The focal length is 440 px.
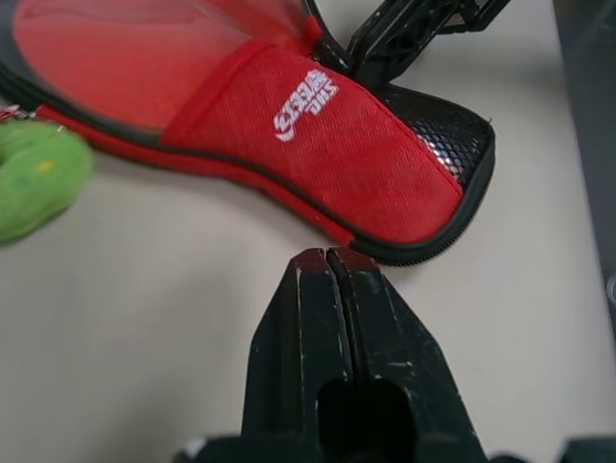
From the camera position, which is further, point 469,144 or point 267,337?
point 469,144

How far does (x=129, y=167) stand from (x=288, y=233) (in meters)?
0.076

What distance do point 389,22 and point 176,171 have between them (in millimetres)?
122

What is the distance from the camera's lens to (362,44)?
0.687 feet

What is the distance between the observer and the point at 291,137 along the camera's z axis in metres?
0.180

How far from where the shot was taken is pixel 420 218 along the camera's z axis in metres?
0.176

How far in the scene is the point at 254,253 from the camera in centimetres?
17.7

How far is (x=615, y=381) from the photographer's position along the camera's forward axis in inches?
7.01

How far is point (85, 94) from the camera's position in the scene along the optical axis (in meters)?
0.178

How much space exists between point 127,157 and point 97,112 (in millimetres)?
23

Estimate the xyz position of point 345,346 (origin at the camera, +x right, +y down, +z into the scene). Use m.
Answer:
(0.005, 0.017, 0.064)

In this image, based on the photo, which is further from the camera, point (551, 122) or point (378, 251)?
point (551, 122)

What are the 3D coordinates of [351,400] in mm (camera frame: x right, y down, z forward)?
(6, 23, 61)

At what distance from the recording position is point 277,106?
0.182 metres

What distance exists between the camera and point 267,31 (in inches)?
9.10

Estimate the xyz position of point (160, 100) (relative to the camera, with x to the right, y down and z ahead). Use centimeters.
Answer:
(-6.3, -5.6, 18.4)

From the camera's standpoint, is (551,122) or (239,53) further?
(551,122)

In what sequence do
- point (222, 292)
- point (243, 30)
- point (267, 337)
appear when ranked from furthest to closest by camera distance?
point (243, 30), point (222, 292), point (267, 337)

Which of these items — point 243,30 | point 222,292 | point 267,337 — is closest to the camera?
point 267,337

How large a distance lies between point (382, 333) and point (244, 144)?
12.9 centimetres

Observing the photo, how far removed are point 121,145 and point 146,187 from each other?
0.067 ft

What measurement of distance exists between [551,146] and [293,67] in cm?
16.5

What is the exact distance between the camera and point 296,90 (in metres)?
0.185
